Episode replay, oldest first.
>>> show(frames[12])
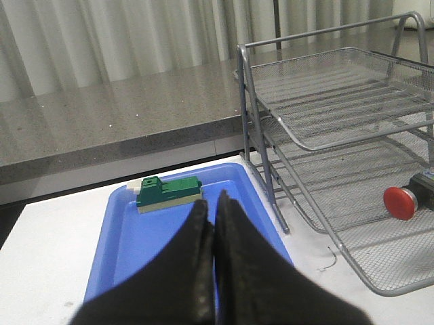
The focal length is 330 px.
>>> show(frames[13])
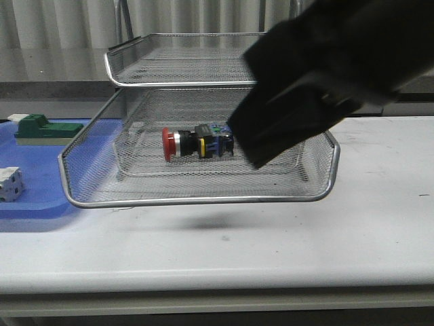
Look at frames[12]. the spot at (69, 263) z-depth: 52 centimeters
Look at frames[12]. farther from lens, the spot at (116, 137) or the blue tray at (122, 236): the spot at (116, 137)
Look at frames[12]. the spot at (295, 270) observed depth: 7 centimeters
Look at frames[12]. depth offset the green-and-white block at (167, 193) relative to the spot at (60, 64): -62 centimeters
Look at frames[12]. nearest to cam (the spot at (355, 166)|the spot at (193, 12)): the spot at (355, 166)
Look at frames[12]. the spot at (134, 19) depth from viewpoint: 121 centimeters
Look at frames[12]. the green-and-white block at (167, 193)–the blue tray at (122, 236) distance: 10 centimeters
